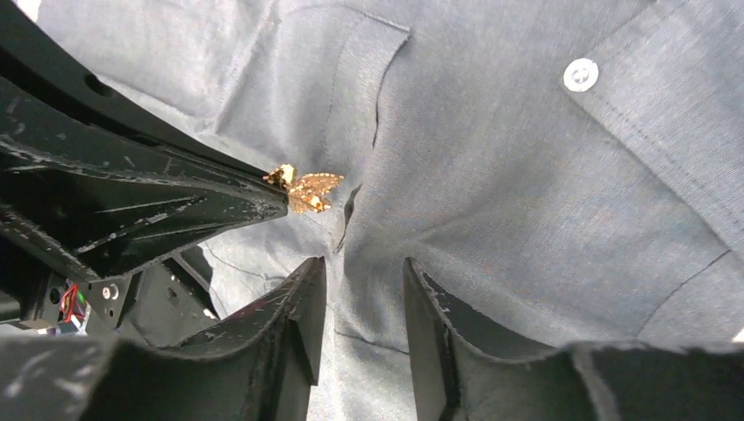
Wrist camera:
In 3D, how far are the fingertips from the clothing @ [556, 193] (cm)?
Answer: 8.7 centimeters.
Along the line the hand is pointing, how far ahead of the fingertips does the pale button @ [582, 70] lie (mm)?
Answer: 58 millimeters.
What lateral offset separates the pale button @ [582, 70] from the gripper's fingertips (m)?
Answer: 0.087 meters right.
